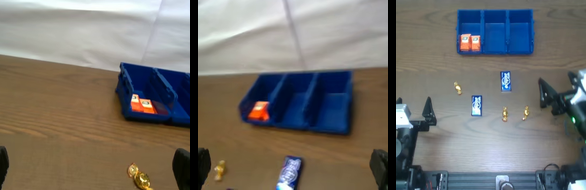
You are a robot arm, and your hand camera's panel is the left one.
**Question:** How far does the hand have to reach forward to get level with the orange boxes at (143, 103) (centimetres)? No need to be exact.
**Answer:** 29 centimetres

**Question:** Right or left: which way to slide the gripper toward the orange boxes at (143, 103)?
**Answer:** right

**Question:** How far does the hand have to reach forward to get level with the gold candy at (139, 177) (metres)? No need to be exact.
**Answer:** 0.11 metres

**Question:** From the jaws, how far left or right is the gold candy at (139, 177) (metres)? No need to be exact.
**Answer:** 0.07 metres to the right

